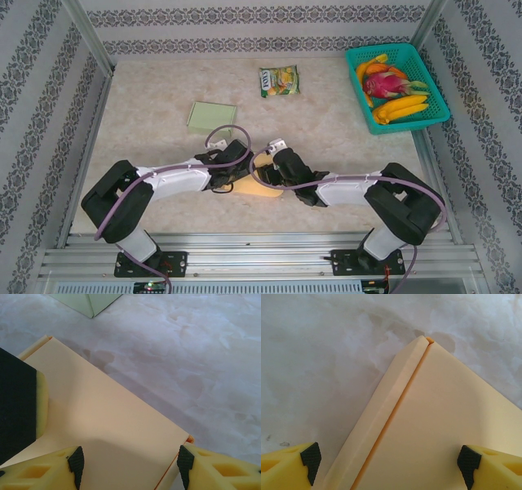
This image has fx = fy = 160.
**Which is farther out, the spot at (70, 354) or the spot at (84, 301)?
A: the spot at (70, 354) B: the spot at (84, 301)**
B

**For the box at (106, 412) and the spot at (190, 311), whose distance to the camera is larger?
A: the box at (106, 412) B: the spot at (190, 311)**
B

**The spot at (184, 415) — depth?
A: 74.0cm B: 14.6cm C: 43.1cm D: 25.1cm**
B

